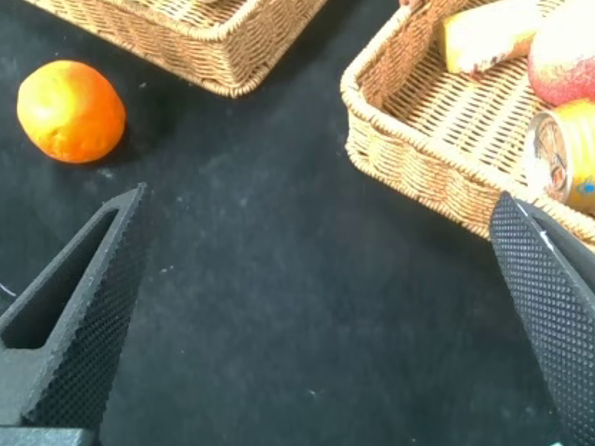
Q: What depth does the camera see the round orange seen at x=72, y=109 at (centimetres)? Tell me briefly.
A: Maybe 32.3 centimeters.
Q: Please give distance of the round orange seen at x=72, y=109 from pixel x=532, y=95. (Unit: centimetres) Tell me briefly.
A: ~32.7 centimeters
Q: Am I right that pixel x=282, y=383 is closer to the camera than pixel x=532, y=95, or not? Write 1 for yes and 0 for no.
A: 1
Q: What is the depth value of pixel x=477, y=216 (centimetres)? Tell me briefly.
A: Close to 28.8 centimeters.
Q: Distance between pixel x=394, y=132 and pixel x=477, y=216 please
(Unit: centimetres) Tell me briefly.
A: ~7.6 centimeters
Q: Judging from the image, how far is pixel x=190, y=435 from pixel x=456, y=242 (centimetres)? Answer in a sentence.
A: It's about 20.5 centimeters.
